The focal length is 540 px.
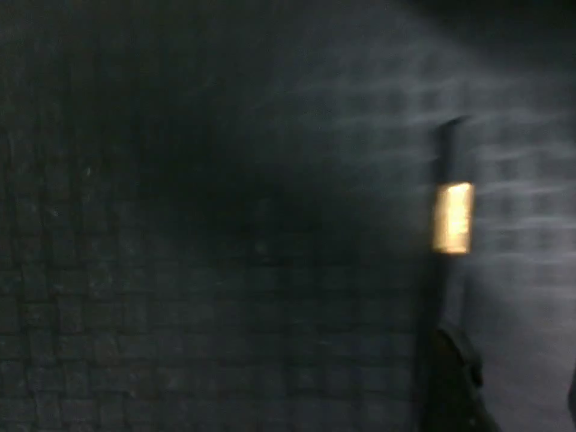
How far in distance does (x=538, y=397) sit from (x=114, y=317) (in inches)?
5.78

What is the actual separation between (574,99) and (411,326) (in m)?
0.092

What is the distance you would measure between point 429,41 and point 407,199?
0.174 feet

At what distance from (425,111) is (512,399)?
10.2 centimetres

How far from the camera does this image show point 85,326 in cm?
19.2

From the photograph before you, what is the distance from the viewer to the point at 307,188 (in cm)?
18.5

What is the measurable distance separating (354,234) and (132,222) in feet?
0.249

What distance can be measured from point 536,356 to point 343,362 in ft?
0.212

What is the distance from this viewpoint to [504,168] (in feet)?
0.587

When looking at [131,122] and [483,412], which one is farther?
[131,122]

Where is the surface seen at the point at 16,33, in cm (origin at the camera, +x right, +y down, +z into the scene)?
(-9.1, -6.1, 18.9)

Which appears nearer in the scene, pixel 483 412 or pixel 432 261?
pixel 483 412

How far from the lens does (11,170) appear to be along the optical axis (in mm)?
192

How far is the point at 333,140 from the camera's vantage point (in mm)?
184

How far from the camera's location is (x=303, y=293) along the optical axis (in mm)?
186

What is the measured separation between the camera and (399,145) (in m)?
0.182

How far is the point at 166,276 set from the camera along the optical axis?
0.620ft

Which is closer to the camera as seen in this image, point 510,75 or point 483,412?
point 483,412

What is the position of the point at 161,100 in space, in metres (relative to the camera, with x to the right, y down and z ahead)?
(-0.043, -0.039, 0.188)

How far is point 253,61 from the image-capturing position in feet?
0.610

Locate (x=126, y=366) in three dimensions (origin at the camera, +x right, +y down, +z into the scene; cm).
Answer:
(-5.6, 5.2, 19.1)
